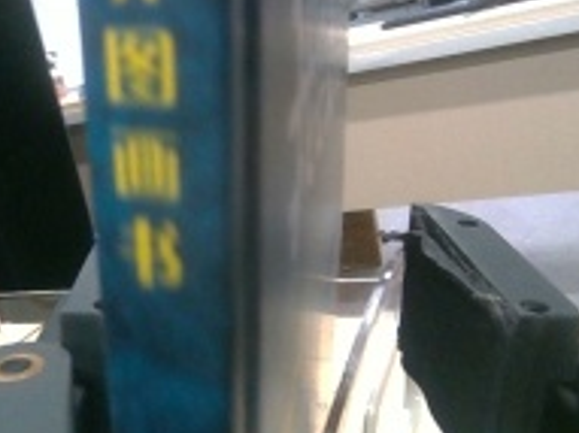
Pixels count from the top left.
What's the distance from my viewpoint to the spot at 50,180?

Its depth is about 62.3 inches.

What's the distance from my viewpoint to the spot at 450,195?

Its depth is about 63.7 inches.

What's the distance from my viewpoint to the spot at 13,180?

Its depth is about 61.9 inches.

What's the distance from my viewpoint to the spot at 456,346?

Its depth is about 3.5 inches.

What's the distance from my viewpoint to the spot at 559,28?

Its depth is about 54.6 inches.

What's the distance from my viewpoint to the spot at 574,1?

Its depth is about 54.3 inches.

